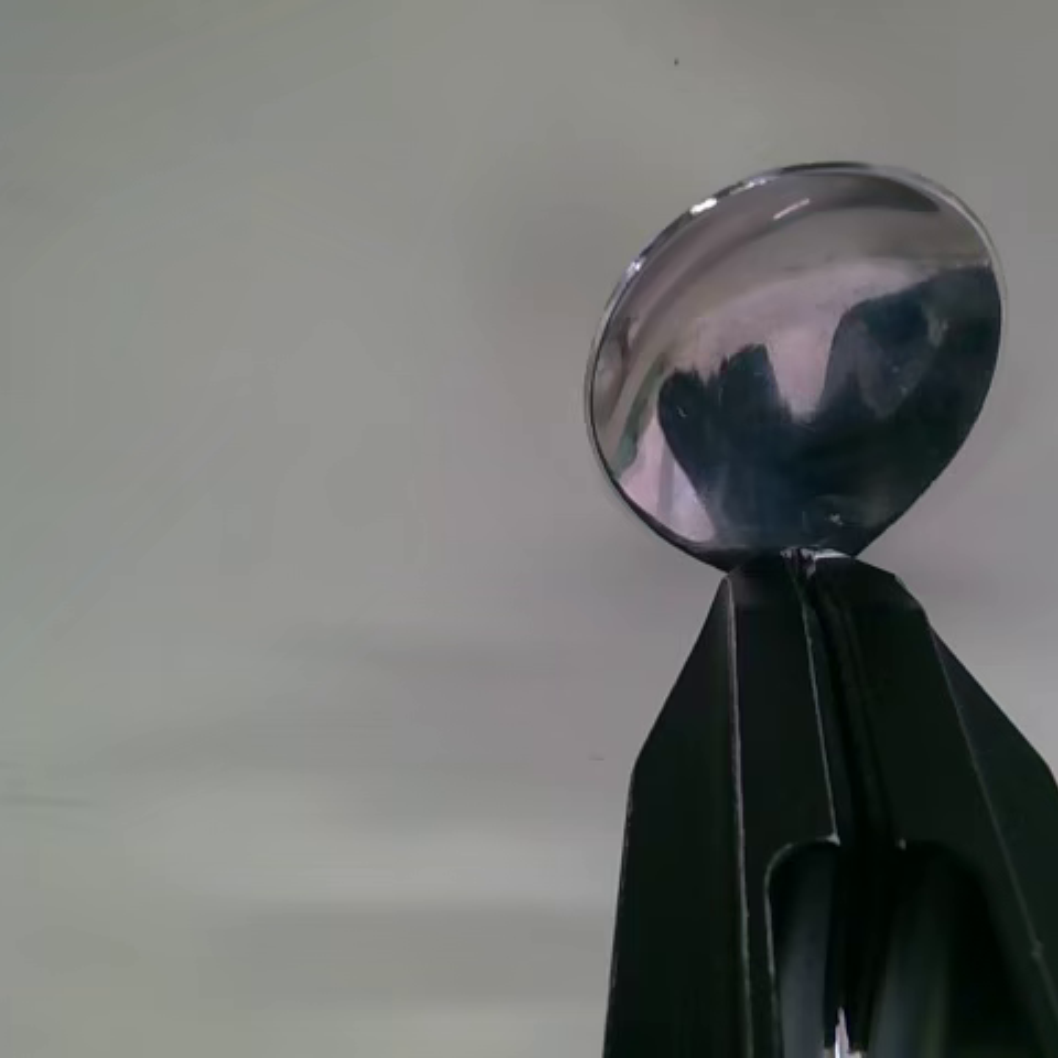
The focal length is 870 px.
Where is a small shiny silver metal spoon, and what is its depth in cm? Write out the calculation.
Location: (794, 358)
Opposite edges: (639, 516), (956, 199)
Apparent size = sqrt((956 - 639)^2 + (516 - 199)^2) = 448 px
True size: about 4.7 cm
Distance from the camera = focal length * true size / apparent size = 870 * 4.7 / 448 = 9.1 cm
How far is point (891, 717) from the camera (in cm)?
6.6
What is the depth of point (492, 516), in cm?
9.5
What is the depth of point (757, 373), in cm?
8.9
